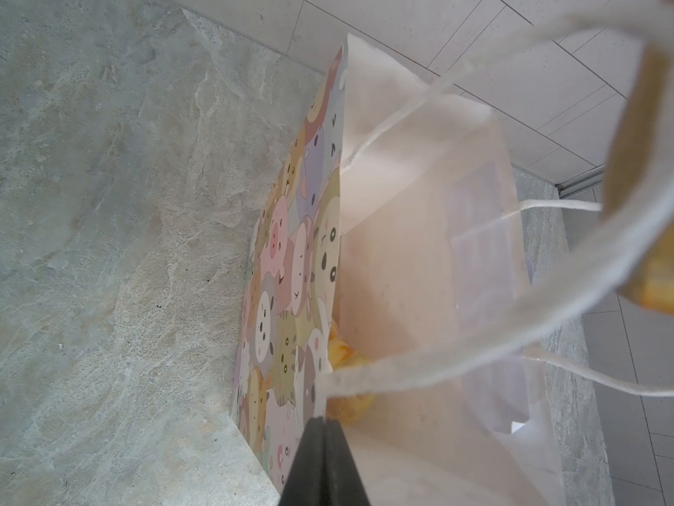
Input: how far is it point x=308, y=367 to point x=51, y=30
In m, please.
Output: About 0.483 m, straight-line.
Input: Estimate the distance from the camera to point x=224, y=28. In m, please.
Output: 0.438 m or so.
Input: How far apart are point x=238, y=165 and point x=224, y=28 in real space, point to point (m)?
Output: ~0.219 m
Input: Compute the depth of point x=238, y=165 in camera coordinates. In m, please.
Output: About 0.388 m.
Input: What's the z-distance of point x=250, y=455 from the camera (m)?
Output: Estimated at 0.304 m.
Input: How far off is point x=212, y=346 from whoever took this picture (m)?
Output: Roughly 0.315 m from the viewpoint.
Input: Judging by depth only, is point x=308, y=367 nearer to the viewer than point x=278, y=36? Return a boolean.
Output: True
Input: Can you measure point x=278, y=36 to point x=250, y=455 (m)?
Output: 0.577 m
